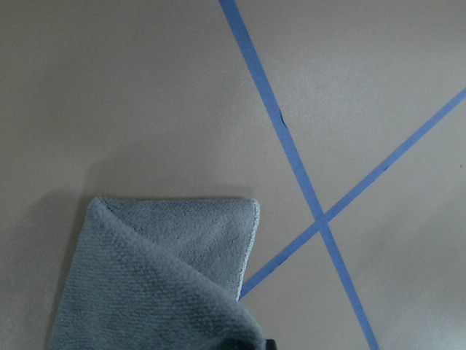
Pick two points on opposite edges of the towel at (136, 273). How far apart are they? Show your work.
True span ≈ 11.9 cm
Endpoints: (68, 273), (243, 273)
Span in the image = 243 − 68 = 175 px
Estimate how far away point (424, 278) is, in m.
0.385
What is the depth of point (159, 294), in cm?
18.6
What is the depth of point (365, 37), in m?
0.273
